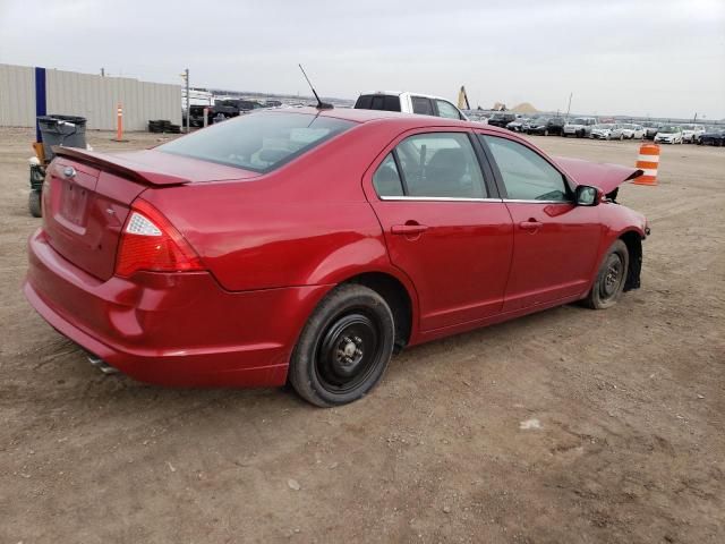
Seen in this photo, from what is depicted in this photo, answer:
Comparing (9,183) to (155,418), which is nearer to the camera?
(155,418)

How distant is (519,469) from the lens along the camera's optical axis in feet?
9.75

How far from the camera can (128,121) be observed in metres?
25.4

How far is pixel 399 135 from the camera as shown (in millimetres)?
3582

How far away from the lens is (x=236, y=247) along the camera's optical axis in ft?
9.02

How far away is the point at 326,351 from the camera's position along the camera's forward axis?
3250mm

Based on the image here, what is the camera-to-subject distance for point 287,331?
2998 millimetres

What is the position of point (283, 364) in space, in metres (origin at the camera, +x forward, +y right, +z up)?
(3.06, -0.39, -0.46)

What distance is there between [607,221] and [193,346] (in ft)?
12.0

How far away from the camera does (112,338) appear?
275cm

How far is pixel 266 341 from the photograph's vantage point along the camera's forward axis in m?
2.96

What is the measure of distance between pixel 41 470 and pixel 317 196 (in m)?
1.75

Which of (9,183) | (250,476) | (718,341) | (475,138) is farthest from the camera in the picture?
(9,183)

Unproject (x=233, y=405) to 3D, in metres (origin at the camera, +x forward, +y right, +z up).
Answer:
(3.37, -0.70, -0.72)

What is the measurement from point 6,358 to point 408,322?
240cm

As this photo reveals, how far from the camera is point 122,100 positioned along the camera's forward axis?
25203mm

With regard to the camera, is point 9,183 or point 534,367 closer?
point 534,367

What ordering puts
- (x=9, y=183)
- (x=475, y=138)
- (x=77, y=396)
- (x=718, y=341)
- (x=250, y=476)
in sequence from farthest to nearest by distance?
(x=9, y=183) → (x=718, y=341) → (x=475, y=138) → (x=77, y=396) → (x=250, y=476)

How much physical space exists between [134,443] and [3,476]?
1.76 feet

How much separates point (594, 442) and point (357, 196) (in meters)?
1.79

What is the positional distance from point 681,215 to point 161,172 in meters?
10.1

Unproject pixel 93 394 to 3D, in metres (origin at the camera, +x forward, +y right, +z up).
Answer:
(3.33, -1.44, -0.66)

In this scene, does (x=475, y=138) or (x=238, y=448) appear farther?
(x=475, y=138)
